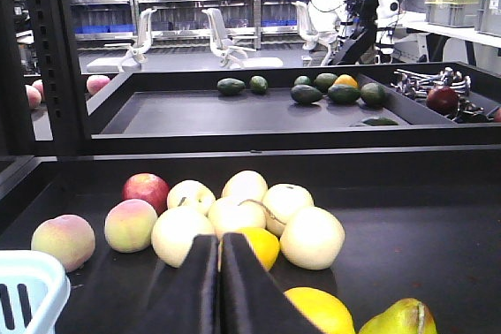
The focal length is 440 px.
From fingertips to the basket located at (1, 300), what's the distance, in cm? approx. 32.1 cm
